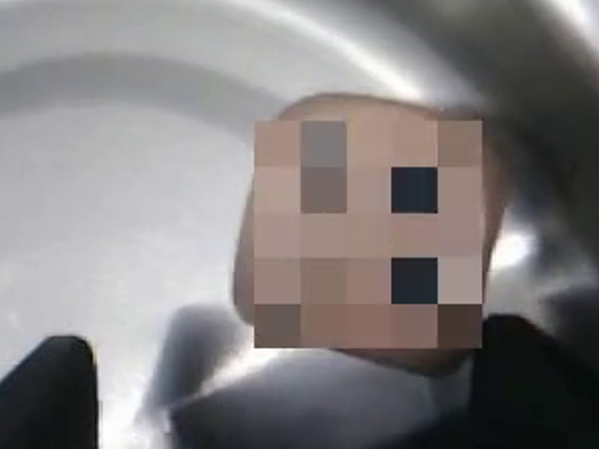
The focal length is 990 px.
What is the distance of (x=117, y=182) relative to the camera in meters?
0.151

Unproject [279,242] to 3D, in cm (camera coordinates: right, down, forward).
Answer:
(-0.2, 0.2, 11.5)

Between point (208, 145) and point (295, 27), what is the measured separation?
0.073 ft

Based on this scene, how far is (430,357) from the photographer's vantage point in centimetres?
11.6

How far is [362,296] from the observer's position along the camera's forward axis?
113 millimetres

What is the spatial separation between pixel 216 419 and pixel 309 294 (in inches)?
1.58

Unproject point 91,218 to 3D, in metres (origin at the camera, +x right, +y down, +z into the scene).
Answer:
(-0.032, -0.001, 0.151)

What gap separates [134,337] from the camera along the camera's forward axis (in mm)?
149

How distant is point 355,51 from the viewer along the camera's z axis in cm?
14.5

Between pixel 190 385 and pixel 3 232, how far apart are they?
0.124 ft

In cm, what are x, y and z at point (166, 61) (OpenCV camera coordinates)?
(-2.0, -2.5, 15.1)

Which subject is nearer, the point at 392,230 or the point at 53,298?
the point at 392,230

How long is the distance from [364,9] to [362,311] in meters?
0.050

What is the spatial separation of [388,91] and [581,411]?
0.207 feet

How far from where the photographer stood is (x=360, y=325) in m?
0.113

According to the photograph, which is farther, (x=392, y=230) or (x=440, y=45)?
(x=440, y=45)

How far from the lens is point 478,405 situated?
11.6 cm

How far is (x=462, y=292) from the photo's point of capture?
11.1cm

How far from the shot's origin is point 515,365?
0.104 metres

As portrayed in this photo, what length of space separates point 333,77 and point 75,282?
0.050m
